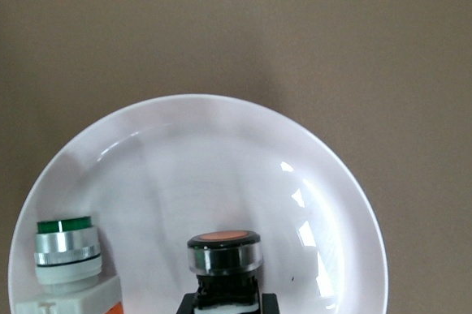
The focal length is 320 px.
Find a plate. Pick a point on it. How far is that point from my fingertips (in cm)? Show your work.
Where the fingertips would meet: at (230, 310), depth: about 16.4 cm
Plate: at (171, 169), depth: about 16.1 cm
Forward = object depth - fingertip depth = 16.1 - 16.4 = -0.3 cm
Right of the fingertips: about -3.0 cm
Down from the fingertips: about -7.3 cm
Total distance = sqrt(forward^2 + right^2 + down^2) = sqrt((-0.3)^2 + (-3.0)^2 + (-7.3)^2) = 7.9 cm
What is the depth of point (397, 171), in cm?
16.4
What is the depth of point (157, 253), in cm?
16.6
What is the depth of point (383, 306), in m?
0.149
